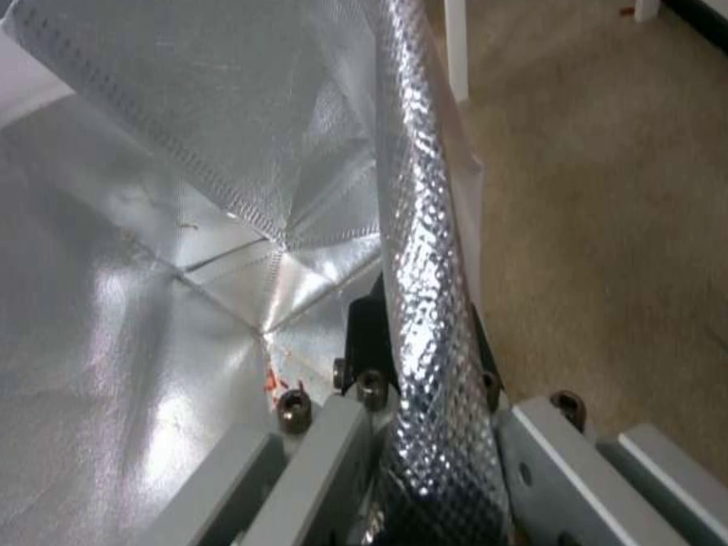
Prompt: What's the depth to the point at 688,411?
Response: about 585 mm

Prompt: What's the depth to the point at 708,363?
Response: about 609 mm

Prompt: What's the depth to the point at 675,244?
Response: about 715 mm

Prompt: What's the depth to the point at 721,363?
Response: about 602 mm

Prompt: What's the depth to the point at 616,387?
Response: about 630 mm

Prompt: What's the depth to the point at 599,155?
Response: about 866 mm

